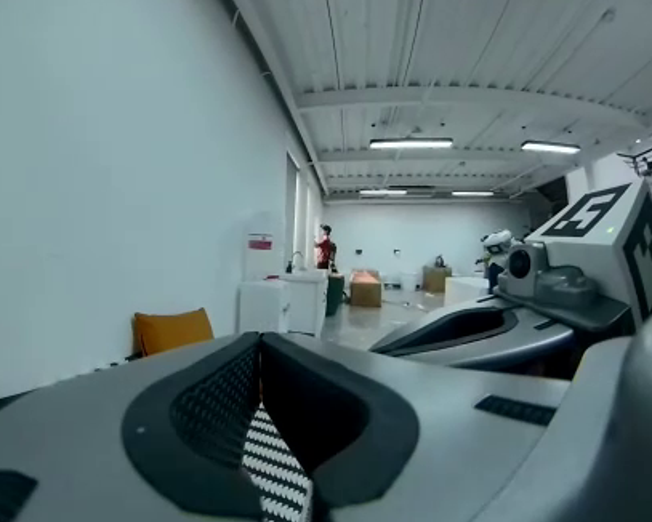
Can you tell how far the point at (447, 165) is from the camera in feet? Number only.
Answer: 14.6
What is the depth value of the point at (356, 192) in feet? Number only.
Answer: 17.4
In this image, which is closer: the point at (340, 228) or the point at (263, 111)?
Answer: point at (263, 111)
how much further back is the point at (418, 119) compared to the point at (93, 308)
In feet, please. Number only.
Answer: 8.0
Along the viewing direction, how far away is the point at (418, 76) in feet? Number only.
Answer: 6.8
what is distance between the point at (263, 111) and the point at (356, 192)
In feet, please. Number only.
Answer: 12.1
